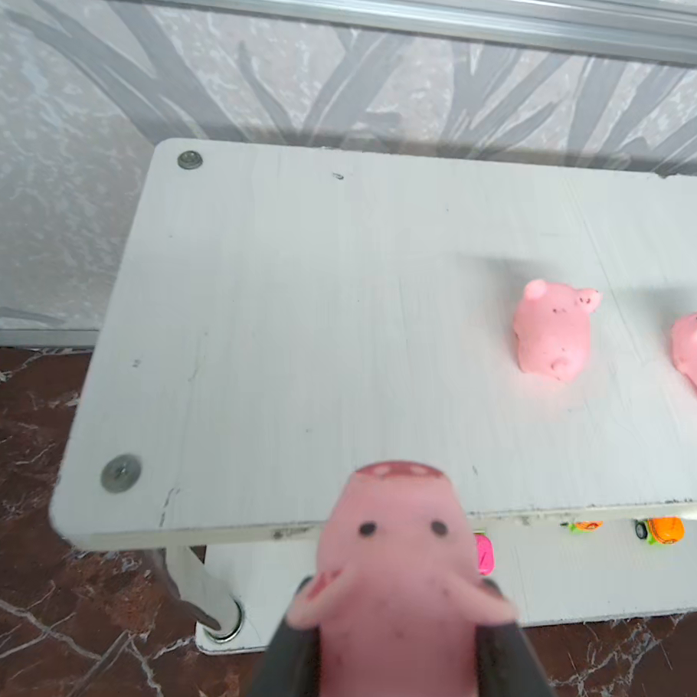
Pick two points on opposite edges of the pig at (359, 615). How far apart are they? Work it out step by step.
Physical size: about 2.9 cm
Edges: (295, 599), (474, 646)
Size in the image = sqrt((474 - 295)^2 + (646 - 599)^2) = 185 px
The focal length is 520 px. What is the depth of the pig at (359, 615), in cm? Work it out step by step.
Distance = focal length * physical size / size in the image = 520 * 2.9 / 185 = 8.2 cm
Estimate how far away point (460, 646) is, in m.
0.077
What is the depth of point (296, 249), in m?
0.252
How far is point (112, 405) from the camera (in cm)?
19.3
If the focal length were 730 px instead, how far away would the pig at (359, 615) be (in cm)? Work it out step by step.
Distance = focal length * physical size / size in the image = 730 * 2.9 / 185 = 11.4 cm
